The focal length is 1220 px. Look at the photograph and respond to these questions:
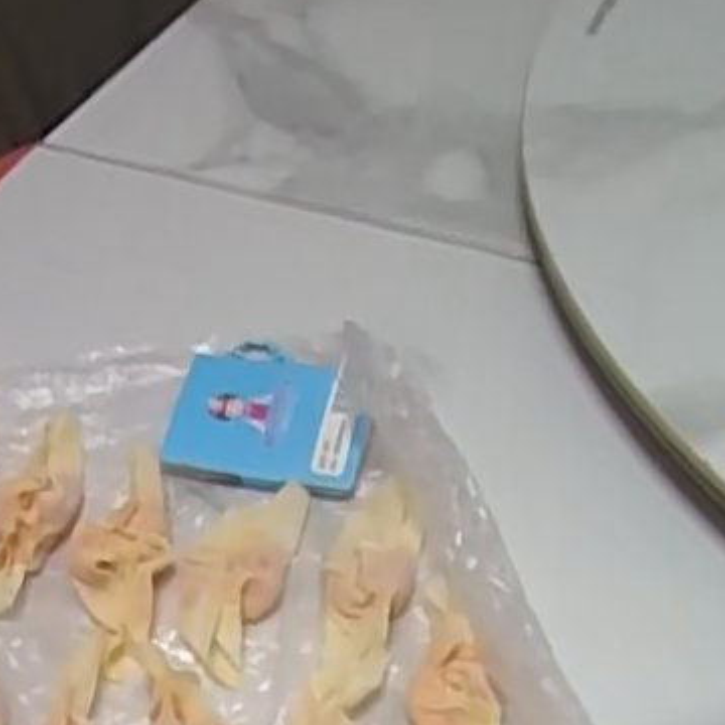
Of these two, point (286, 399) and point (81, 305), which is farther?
point (81, 305)

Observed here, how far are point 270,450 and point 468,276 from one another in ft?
0.533

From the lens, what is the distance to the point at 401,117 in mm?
621

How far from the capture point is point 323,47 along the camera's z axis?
0.696 metres

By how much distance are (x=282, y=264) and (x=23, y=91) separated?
0.459m

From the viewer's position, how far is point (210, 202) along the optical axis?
2.035ft

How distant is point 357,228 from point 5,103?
0.516m

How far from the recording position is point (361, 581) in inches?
16.04

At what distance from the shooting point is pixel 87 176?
25.97 inches

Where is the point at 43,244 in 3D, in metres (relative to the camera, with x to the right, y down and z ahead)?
(-0.195, -0.072, 0.738)

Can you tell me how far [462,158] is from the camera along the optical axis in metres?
0.613

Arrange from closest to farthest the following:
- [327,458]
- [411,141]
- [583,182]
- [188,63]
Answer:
[327,458]
[583,182]
[411,141]
[188,63]

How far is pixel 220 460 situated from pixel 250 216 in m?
0.190

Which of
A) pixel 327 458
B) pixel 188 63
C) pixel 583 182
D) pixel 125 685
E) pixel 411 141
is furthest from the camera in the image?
pixel 188 63

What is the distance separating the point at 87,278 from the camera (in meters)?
0.744

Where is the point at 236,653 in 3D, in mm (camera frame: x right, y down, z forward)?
(-42, 98, 404)

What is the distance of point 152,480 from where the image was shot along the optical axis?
0.452m

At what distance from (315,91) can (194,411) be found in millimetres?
256

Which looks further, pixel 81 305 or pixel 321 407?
pixel 81 305

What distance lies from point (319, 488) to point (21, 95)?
2.143 feet

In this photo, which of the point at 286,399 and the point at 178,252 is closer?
the point at 286,399

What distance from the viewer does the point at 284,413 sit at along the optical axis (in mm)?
470

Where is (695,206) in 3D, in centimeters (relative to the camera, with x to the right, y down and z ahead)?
(16.0, -7.5, 60.9)
